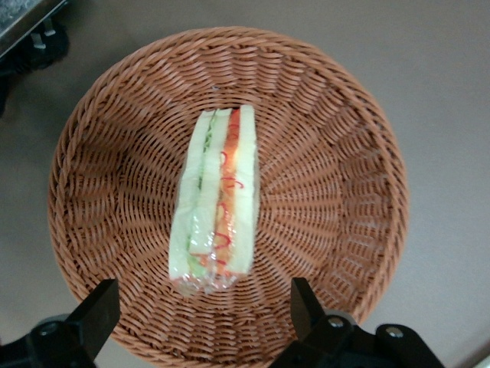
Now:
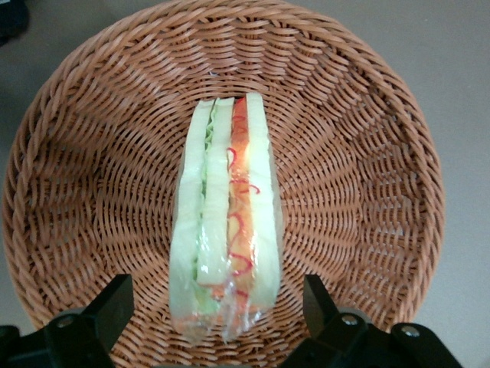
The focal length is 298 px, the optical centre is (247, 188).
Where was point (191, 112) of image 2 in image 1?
[195, 120]
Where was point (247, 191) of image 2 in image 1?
[233, 186]
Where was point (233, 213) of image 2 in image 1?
[221, 203]
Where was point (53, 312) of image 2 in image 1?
[84, 279]
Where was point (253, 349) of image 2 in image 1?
[246, 321]
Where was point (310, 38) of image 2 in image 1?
[293, 61]
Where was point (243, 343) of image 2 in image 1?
[238, 316]
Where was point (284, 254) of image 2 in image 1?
[273, 241]
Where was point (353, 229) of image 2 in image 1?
[335, 222]
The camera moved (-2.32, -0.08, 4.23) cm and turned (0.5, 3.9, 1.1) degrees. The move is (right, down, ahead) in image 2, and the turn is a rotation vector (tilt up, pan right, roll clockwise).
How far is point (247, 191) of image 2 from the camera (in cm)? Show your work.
In image 1: (233, 186)
Lens distortion: small
With the camera's turn undone = (233, 186) rotated by (-0.5, -3.9, -1.1) degrees = (213, 189)
Parallax in x = 213 - 247 = -34 px
Pixels from centre = 213 - 247 = -34 px
Depth = (focal length * move right - pixels from centre * move ahead) / parallax = (298 * (-2.32) - (-34) * 4.23) / (-34) = (-691.36 - (-143.82)) / (-34) = -547.54 / (-34) = 16.1 cm
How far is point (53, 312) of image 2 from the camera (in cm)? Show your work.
In image 1: (84, 279)
Lens distortion: small
With the camera's turn undone = (84, 279) rotated by (-0.5, -3.9, -1.1) degrees = (58, 289)
Parallax in y = 289 - 312 = -23 px
Pixels from centre = 289 - 188 = 101 px
Depth = (focal length * move down - pixels from centre * move ahead) / parallax = (298 * (-0.08) - 101 * 4.23) / (-23) = (-23.84 - 427.23) / (-23) = -451.07 / (-23) = 19.6 cm
